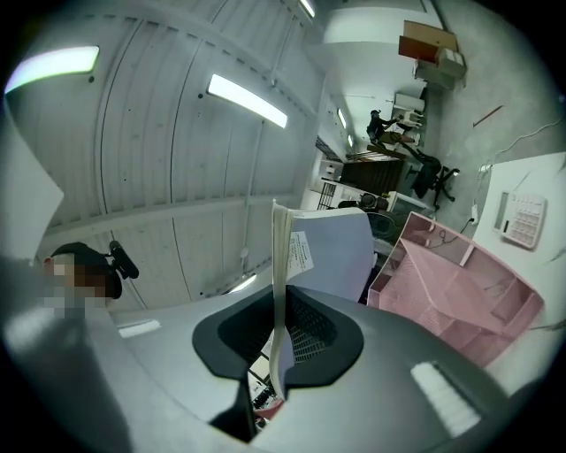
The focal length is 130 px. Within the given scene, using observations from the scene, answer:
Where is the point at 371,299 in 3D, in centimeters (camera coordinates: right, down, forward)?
(30.7, 26.7, 38.0)

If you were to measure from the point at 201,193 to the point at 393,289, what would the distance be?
6.500ft

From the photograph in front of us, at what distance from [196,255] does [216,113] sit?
1.99 metres

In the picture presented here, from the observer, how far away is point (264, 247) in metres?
3.42

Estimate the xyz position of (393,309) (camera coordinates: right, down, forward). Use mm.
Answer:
(323, 255, 288)

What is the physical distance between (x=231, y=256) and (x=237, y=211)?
0.93m

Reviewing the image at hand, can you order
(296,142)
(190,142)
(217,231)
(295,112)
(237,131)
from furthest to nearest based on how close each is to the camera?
(296,142)
(295,112)
(217,231)
(237,131)
(190,142)

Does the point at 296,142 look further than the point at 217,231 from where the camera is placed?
Yes

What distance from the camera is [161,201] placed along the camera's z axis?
1.18 meters

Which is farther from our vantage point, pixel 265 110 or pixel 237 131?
pixel 237 131

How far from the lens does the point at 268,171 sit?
8.010 ft

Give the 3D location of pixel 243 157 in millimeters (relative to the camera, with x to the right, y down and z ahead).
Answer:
(-611, -1006, 1877)

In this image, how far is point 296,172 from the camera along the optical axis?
3234mm

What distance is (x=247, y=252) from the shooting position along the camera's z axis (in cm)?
232.8

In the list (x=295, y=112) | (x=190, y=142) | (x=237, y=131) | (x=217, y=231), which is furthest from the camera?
(x=295, y=112)

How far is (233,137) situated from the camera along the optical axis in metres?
1.60

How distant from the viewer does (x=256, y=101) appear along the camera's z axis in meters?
1.18

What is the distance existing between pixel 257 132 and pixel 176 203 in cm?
156.6

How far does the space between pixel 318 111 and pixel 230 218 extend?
10.129ft

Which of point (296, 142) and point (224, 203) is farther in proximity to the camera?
point (296, 142)

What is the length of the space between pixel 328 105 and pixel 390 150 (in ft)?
7.75

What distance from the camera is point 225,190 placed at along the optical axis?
6.097 feet

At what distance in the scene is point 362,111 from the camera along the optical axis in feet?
10.68
